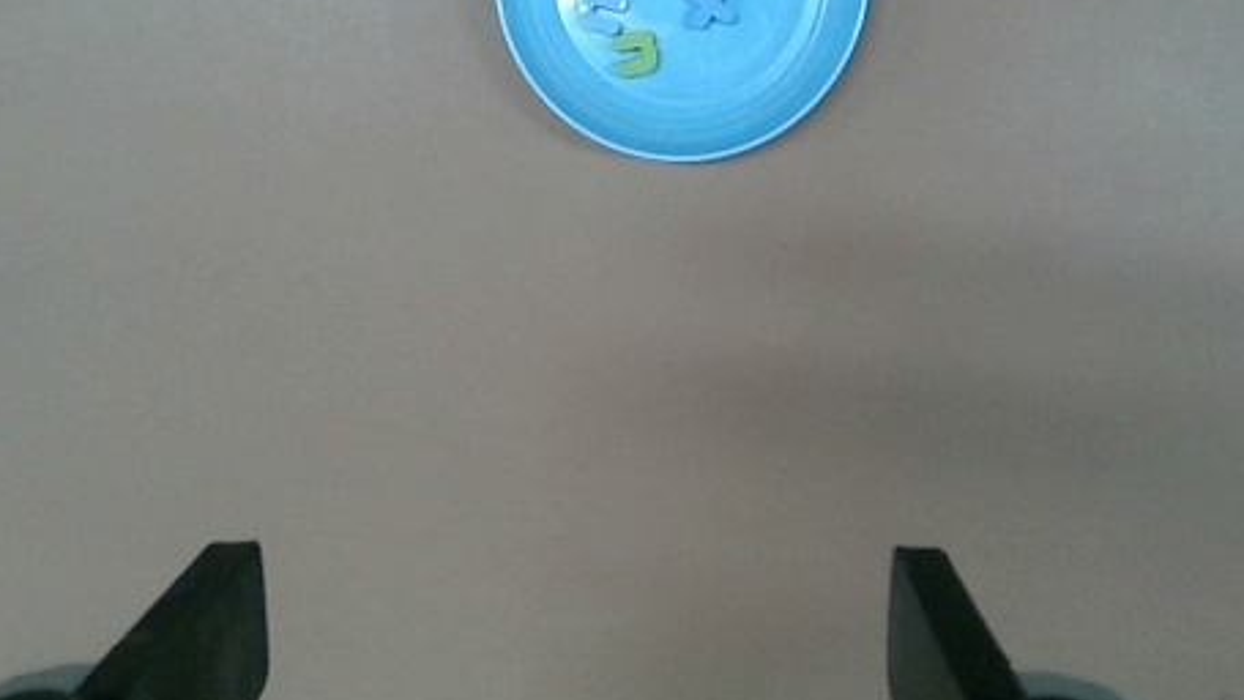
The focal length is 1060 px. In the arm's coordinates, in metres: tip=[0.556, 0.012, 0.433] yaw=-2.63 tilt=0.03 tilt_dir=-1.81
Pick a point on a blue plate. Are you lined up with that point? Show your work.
Blue plate: pixel (788, 58)
Spot straight below the gripper: (612, 263)
Error right in the picture ≈ 0.099 m
Error up in the picture ≈ 0.112 m
Picture right, in the arm's axes = (cos(yaw), sin(yaw)) = (cos(-2.63), sin(-2.63)) = (-0.872, -0.490)
Picture up, in the arm's axes = (-sin(yaw), cos(yaw)) = (0.490, -0.872)
Move = error right * picture right + error up * picture up = 0.099 * (-0.872, -0.490) + 0.112 * (0.490, -0.872) = (-0.031, -0.146) m
Target = tip + move = (0.556, 0.012) + (-0.031, -0.146) = (0.525, -0.134) m
Length of the move = sqrt((-0.031)^2 + (-0.146)^2) = 0.149 m
Lined up (within 0.02 m)? 0.149 >= 0.02, so no
